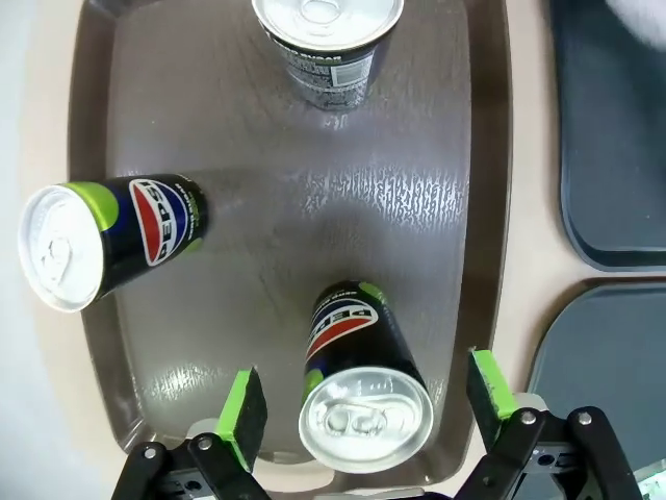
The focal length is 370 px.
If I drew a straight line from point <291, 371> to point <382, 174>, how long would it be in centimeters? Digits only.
15.1
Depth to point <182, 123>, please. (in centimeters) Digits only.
21.8
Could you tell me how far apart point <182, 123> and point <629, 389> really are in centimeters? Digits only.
44.6
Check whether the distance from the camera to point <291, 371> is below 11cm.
No.
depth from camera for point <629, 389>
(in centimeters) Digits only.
28.0
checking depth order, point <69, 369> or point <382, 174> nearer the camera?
point <382, 174>
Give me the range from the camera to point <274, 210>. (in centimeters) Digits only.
23.3
